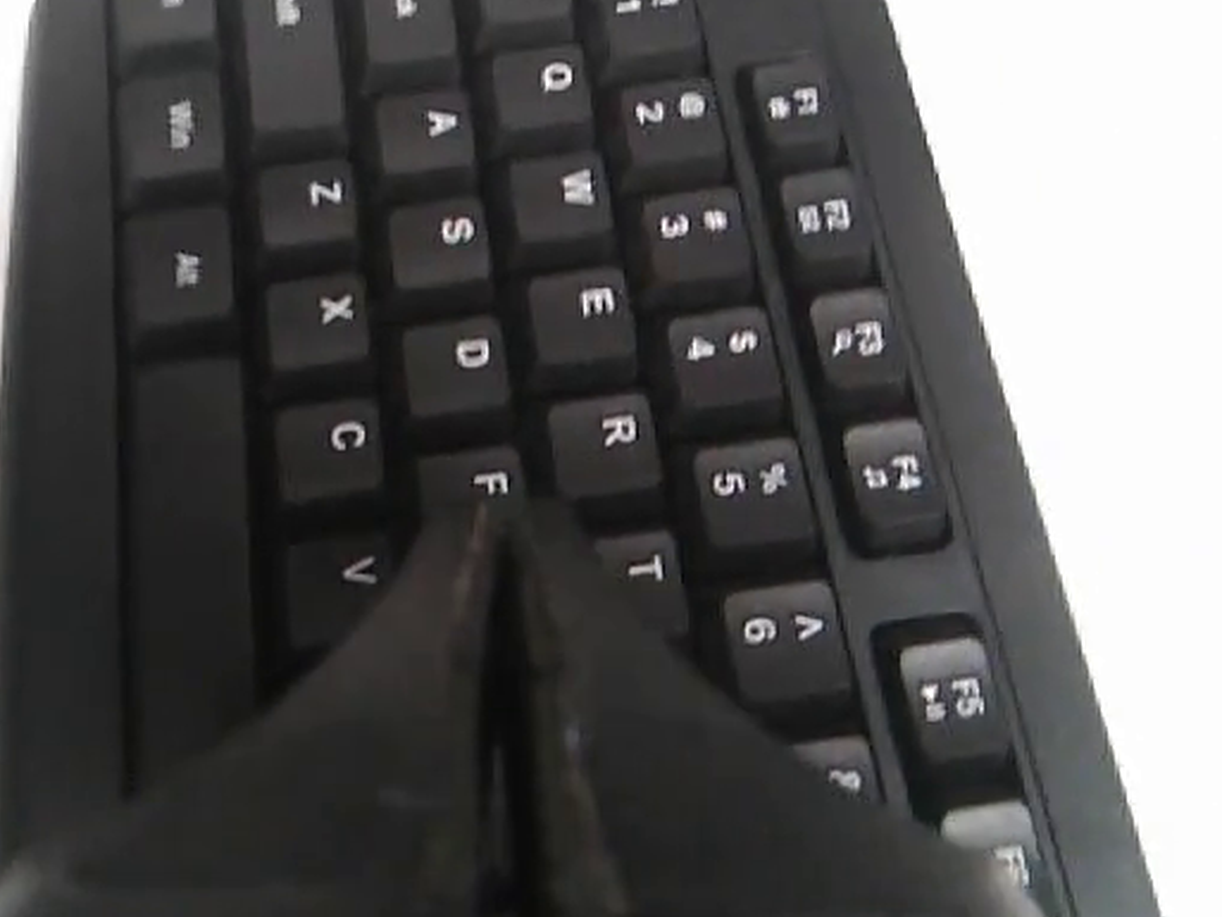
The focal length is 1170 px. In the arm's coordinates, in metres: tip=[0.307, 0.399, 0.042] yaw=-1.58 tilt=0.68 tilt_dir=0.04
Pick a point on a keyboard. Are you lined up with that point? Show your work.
Keyboard: pixel (527, 186)
Where the gripper would land if lowered straight down: (501, 662)
Offset right in the image ≈ 0.003 m
Offset up in the image ≈ 0.068 m
Image right, in the arm's axes = (cos(yaw), sin(yaw)) = (cos(-1.58), sin(-1.58)) = (-0.009, -1.000)
Image up, in the arm's axes = (-sin(yaw), cos(yaw)) = (1.000, -0.009)
Move = offset right * image right + offset up * image up = 0.003 * (-0.009, -1.000) + 0.068 * (1.000, -0.009) = (0.068, -0.004) m
New position = tip + move = (0.307, 0.399) + (0.068, -0.004) = (0.375, 0.395) m
Distance to move = sqrt(0.068^2 + (-0.004)^2) = 0.068 m
Lined up (within 0.02 m)? 0.068 >= 0.02, so no
